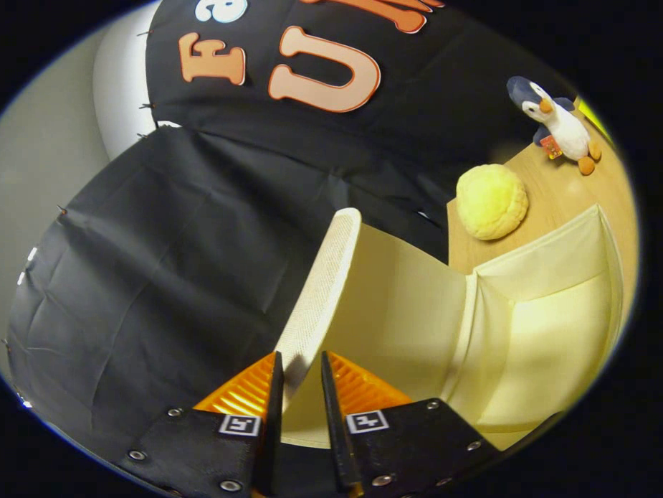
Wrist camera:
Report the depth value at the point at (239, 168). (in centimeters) 87.2cm
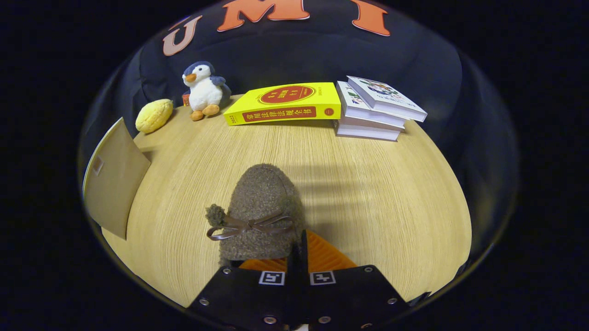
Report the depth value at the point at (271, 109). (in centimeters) 28.7cm
